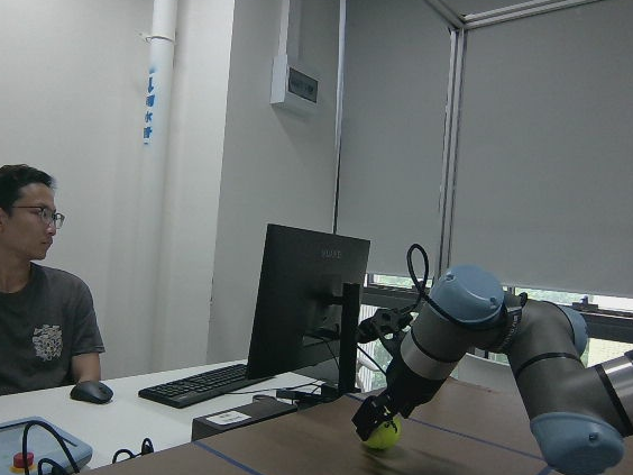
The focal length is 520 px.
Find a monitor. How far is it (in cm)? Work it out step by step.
Position in the image: (312, 270)
Opposite edges: (301, 367), (320, 233)
Size in pixels = √((320 − 301)² + (367 − 233)²) = 135 px
Physical size ≈ 31.3 cm
Distance = focal length × physical size / size in pixels = 520 × 31.3 / 135 = 120.6 cm
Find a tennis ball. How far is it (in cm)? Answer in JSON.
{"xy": [386, 435], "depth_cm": 79.6}
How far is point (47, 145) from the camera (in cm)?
231.1
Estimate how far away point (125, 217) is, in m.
2.603
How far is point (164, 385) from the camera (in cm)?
136.5
